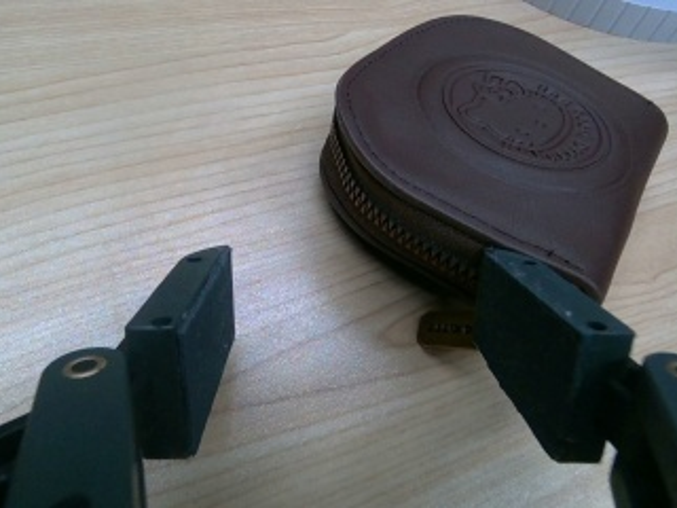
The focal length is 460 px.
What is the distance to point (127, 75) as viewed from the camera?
0.16 meters

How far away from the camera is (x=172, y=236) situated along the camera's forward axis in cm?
12.8

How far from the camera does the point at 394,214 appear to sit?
4.62 inches

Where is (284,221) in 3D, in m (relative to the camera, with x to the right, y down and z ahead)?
(-0.016, -0.010, 0.138)

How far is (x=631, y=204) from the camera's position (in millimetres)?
127

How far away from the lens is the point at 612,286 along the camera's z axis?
14.7 centimetres

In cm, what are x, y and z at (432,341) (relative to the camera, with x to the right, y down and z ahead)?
(2.5, 2.3, 12.3)

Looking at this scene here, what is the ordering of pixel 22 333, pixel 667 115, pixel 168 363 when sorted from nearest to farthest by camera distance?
1. pixel 168 363
2. pixel 22 333
3. pixel 667 115

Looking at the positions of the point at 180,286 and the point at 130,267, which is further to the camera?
the point at 130,267

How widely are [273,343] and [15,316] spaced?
2.51 inches

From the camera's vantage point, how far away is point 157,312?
0.07 m

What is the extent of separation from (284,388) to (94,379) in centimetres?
5.7

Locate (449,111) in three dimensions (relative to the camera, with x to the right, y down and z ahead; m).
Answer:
(0.031, -0.040, 0.131)

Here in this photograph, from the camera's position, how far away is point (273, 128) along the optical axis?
15.8 centimetres

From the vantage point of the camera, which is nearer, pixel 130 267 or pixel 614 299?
pixel 130 267

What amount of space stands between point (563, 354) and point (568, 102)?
3.98 inches

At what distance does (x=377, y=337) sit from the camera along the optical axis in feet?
0.40

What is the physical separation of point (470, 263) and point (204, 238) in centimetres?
7.3

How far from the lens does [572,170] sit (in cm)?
12.7

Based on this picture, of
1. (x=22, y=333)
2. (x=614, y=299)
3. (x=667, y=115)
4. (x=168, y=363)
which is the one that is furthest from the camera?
(x=667, y=115)

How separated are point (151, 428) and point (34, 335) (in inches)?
2.26

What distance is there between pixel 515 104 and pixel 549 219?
0.138 feet

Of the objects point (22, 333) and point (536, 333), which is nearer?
point (536, 333)
